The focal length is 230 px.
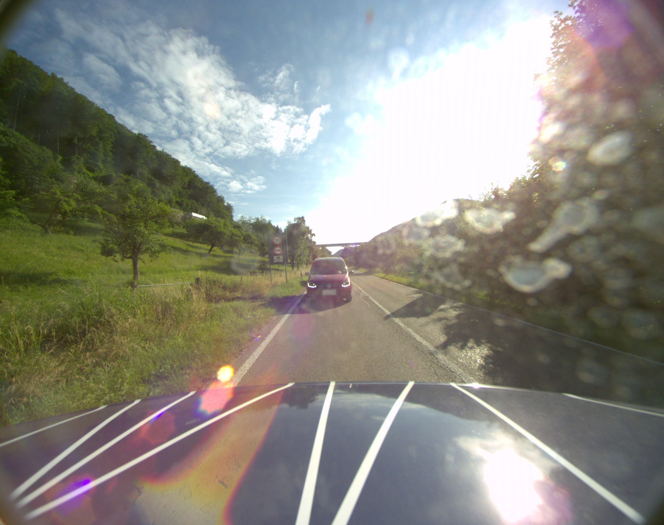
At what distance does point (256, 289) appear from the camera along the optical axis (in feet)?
40.2

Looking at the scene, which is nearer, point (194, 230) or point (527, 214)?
point (527, 214)

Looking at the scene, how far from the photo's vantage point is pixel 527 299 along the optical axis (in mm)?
7860

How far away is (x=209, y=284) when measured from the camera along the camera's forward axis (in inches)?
427

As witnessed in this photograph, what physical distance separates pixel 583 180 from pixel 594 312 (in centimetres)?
356

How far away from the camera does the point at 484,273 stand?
37.8 ft

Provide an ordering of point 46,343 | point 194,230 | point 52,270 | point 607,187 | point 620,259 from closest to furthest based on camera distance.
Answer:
point 46,343
point 607,187
point 620,259
point 52,270
point 194,230

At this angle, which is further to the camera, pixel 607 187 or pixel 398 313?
pixel 398 313

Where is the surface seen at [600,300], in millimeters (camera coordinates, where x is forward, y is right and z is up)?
(5937, 6811, -889)

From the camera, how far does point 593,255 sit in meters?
6.53

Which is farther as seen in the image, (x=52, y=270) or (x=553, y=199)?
(x=52, y=270)

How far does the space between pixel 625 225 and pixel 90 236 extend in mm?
39701

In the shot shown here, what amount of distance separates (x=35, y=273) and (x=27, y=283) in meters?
0.71

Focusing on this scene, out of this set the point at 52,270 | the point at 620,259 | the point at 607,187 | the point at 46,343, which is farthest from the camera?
the point at 52,270

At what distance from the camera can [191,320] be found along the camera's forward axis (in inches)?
249

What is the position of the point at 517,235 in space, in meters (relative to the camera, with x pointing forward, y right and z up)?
(6.59, 5.19, 0.84)

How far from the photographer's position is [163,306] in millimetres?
6002

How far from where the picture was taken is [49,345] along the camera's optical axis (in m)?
3.79

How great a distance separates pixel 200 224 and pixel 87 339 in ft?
113

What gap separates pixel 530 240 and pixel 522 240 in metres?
0.20

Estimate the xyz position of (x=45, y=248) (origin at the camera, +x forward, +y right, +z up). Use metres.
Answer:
(16.96, -20.90, 1.23)

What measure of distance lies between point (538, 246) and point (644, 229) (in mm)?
1846

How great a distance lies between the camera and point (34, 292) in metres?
9.31
